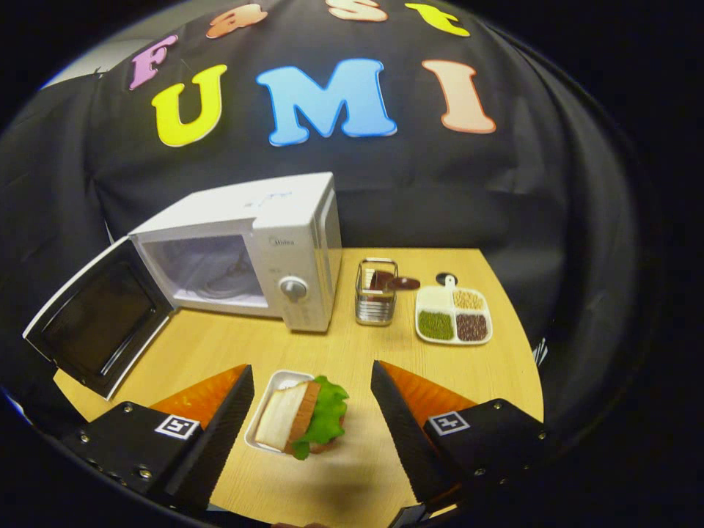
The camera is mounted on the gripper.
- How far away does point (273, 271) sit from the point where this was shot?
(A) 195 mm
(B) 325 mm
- B
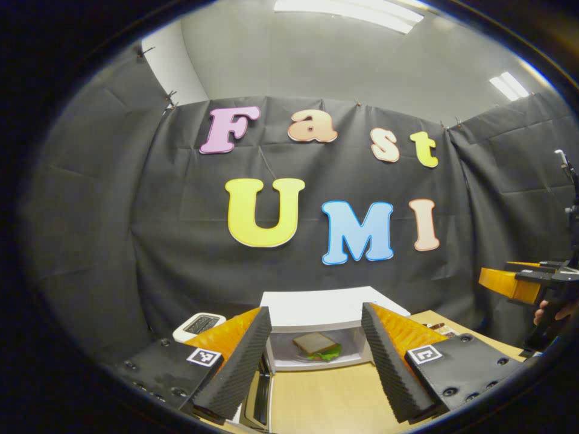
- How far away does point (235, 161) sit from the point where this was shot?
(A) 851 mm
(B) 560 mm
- A
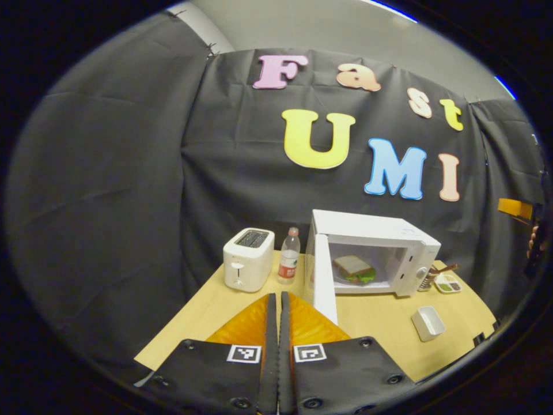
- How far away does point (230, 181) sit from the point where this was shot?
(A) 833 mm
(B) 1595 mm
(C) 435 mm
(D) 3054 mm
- A
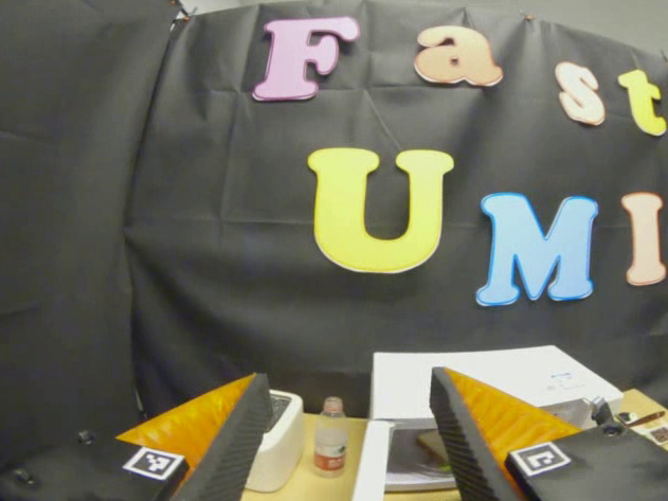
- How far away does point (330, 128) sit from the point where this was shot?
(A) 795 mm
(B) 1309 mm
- A
